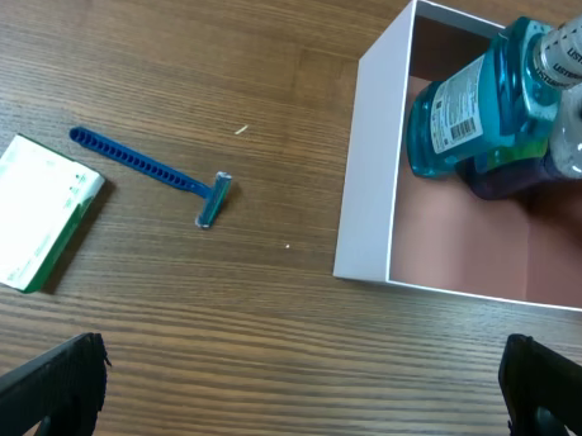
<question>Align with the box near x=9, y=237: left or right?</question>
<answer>Left</answer>
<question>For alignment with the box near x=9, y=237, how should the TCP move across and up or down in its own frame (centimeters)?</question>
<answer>18.1 centimeters to the left and 5.4 centimeters down</answer>
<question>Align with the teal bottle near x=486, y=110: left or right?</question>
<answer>Right</answer>
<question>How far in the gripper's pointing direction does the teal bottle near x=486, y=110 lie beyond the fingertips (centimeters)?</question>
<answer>19.0 centimeters</answer>
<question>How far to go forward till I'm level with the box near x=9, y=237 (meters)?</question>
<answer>0.147 meters</answer>
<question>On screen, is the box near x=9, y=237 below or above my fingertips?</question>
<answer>Above</answer>
